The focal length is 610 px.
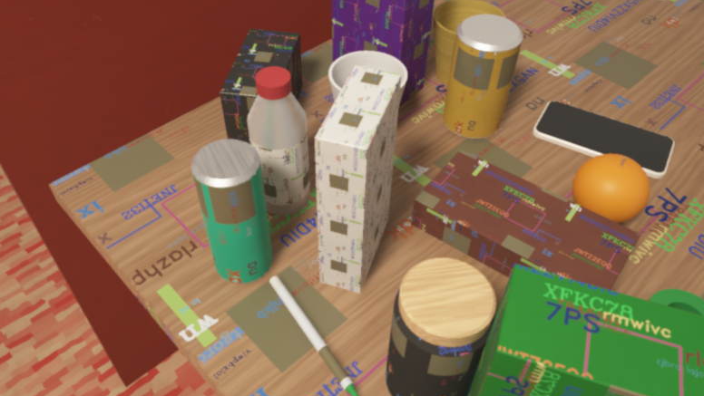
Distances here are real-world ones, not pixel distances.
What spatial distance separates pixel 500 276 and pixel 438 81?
0.296m

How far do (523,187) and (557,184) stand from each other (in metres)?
0.076

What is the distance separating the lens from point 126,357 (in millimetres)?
1261

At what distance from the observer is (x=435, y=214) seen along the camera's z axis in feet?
1.856

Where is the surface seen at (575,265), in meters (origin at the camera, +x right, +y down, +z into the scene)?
(0.189, 0.058, 0.522)

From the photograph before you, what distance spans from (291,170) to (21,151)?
0.486 meters

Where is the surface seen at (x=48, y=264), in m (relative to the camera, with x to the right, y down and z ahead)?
(-0.778, 0.170, 1.538)

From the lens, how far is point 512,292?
0.318 m

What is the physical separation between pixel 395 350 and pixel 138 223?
0.304m

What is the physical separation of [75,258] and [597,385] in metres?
0.926

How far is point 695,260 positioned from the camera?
57.6cm

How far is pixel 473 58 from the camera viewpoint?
0.609 metres

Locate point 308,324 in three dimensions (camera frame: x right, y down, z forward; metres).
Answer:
(-0.036, 0.106, 0.511)

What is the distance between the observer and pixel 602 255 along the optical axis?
530 mm

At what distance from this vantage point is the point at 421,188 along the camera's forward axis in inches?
24.92

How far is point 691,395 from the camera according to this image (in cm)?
28.2

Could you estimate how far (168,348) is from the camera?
4.435 ft
